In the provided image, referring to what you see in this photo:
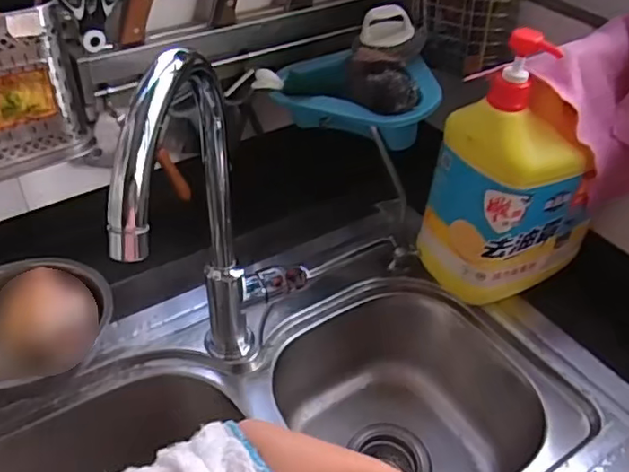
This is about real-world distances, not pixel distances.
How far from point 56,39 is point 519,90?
0.453 m

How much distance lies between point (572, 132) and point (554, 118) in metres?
0.024

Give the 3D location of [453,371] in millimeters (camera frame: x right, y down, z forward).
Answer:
(185, 181, 802)

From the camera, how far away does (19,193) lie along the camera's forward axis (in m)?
0.723

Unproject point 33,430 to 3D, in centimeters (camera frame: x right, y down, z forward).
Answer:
(-29.7, 20.6, 63.2)

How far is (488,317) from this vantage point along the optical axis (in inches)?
29.58

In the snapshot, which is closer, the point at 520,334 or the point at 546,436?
the point at 546,436

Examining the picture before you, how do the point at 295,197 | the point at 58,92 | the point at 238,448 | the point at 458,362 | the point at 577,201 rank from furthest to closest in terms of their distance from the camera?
the point at 295,197
the point at 458,362
the point at 577,201
the point at 58,92
the point at 238,448

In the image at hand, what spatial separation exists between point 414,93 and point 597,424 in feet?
1.319

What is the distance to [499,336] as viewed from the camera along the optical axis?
2.426ft

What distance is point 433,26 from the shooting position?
2.602 feet

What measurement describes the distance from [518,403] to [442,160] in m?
0.321

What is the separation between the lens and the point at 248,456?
1.154 feet

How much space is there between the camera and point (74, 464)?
2.197 feet

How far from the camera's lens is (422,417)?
81.7cm

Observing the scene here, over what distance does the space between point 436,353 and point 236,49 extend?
0.469m

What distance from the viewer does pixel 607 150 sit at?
2.085 feet

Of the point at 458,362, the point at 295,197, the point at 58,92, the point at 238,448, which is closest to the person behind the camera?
the point at 238,448

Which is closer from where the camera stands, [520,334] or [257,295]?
[257,295]

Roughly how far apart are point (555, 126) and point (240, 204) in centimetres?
58.1

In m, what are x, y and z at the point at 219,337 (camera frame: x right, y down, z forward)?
(-0.107, 0.114, 0.673)

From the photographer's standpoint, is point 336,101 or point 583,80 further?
point 336,101

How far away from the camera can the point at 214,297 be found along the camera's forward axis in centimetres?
62.9
